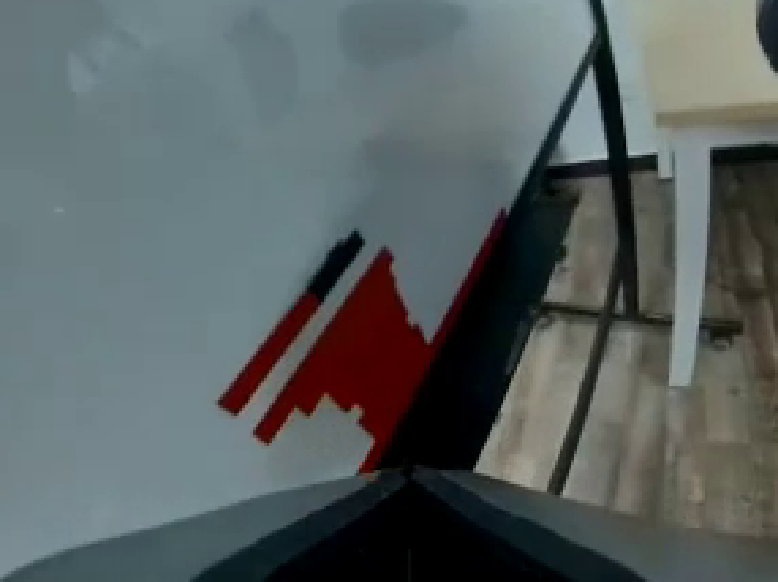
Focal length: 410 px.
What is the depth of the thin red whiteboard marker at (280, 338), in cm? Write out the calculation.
True size ≈ 9.3 cm
Edges: (227, 410), (357, 236)
Size in pixels = √((357 - 227)² + (410 - 236)²) = 217 px
Distance = focal length × true size / size in pixels = 410 × 9.3 / 217 = 17.6 cm
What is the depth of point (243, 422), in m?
0.147
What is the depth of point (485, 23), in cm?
27.6
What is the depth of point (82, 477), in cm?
10.1
